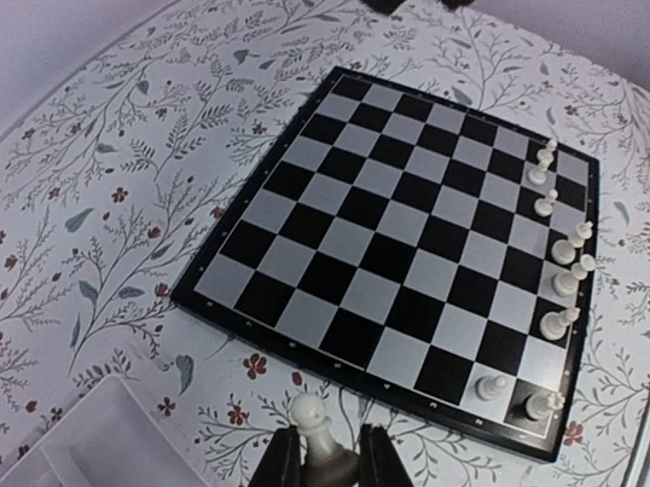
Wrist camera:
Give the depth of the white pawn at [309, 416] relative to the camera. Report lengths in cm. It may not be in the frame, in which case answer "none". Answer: 9.0 centimetres.
